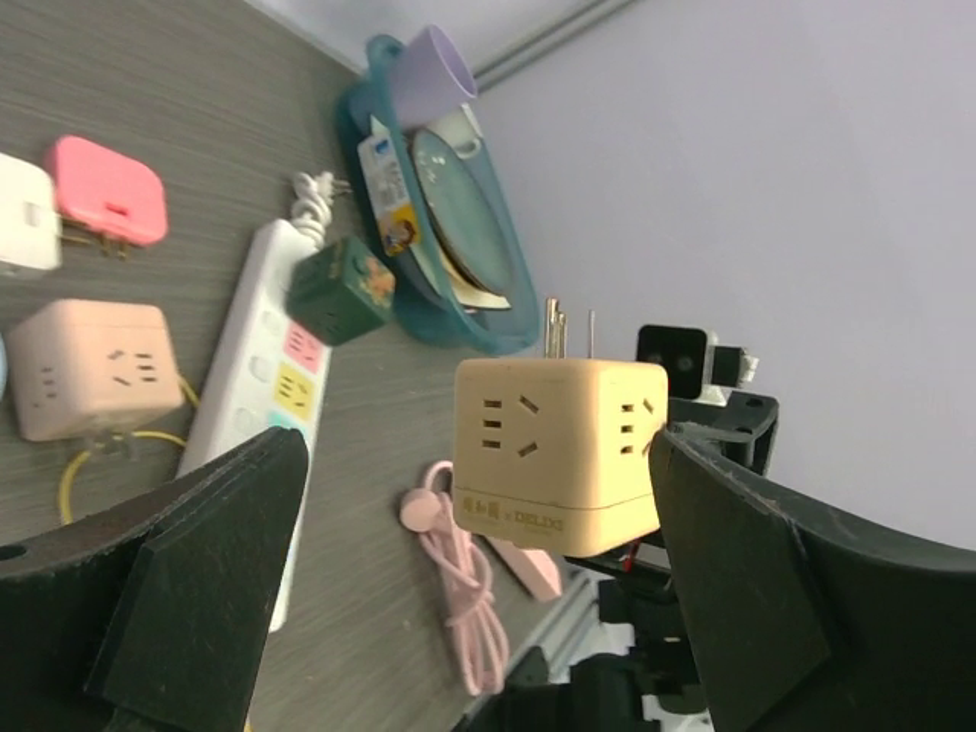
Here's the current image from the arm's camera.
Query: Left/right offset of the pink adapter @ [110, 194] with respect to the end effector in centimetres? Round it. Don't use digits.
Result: Left: twenty-three centimetres
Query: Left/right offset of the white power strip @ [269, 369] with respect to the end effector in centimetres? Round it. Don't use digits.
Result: Left: fifteen centimetres
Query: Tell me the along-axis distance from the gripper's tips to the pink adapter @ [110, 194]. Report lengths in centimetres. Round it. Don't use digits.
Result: Twenty-four centimetres
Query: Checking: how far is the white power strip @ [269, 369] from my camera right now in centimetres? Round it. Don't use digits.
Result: Forty-one centimetres
